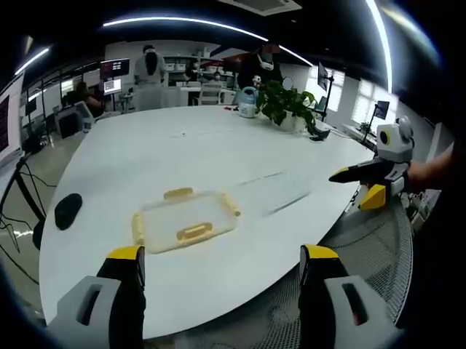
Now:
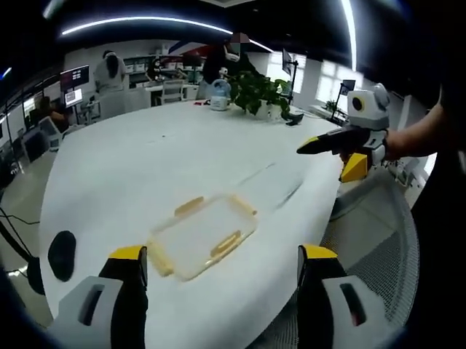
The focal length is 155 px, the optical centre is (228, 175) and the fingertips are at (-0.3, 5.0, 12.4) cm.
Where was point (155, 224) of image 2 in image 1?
[145, 203]
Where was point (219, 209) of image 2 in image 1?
[206, 203]
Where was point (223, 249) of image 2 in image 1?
[191, 235]
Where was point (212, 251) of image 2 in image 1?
[178, 234]
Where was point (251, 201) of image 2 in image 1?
[240, 203]
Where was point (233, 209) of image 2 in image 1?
[218, 206]
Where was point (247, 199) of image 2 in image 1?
[236, 200]
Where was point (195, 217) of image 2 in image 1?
[181, 205]
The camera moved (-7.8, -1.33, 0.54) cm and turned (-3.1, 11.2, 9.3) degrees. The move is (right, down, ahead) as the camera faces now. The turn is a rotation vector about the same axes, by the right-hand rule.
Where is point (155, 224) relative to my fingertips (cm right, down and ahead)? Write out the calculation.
Match in image 1: (145, 203)
Lens distortion: significant, but it mostly cancels in the depth
Without the rotation = (145, 203) rotated by (3.1, -11.2, -9.3) degrees = (108, 215)
Parallax in x = 108 - 155 = -47 px
Pixels from centre = 108 - 228 = -120 px
Depth = (focal length * move right - pixels from centre * move ahead) / parallax = (155 * (-7.8) - (-120) * 0.54) / (-47) = (-1209 - (-64.8)) / (-47) = -1144.2 / (-47) = 24.3 cm
Right of the camera ≈ -13.1 cm
Down from the camera ≈ 8.6 cm
From the fingertips = (right, down, depth) - fingertips = (-13.1, 8.6, 24.3) - (-0.3, 5.0, 12.4) = (-12.8, 3.6, 11.9) cm
Between the fingers? no
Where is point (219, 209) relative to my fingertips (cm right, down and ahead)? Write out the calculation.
Match in image 1: (206, 203)
Lens distortion: small
Without the rotation = (206, 203) rotated by (3.1, -11.2, -9.3) degrees = (179, 201)
Parallax in x = 179 - 219 = -40 px
Pixels from centre = 179 - 228 = -49 px
Depth = (focal length * move right - pixels from centre * move ahead) / parallax = (155 * (-7.8) - (-49) * 0.54) / (-40) = (-1209 - (-26.46)) / (-40) = -1182.54 / (-40) = 29.6 cm
Right of the camera = (x - centre x) * depth / focal length = (219 - 228) * 29.6 / 155 = -1.7 cm
Down from the camera = (y - centre y) * depth / focal length = (209 - 175) * 29.6 / 155 = 6.5 cm
From the fingertips = (right, down, depth) - fingertips = (-1.7, 6.5, 29.6) - (-0.3, 5.0, 12.4) = (-1.4, 1.5, 17.2) cm
Between the fingers? no
